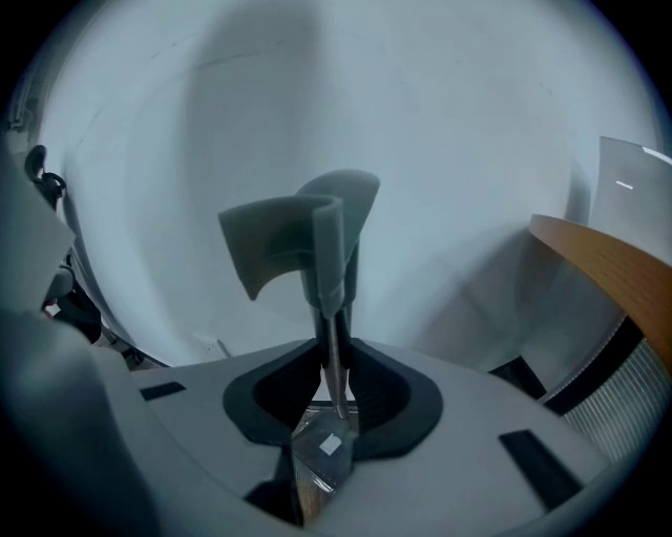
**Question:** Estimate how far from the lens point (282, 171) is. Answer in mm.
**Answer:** 174 mm.

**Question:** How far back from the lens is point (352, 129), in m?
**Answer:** 0.154 m.

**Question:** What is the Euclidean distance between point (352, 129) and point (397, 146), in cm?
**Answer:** 5.9 cm.

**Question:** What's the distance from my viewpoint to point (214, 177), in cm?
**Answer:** 17.1 cm.

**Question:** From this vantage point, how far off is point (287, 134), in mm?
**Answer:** 154 mm.

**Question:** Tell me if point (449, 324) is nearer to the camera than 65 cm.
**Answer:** Yes.

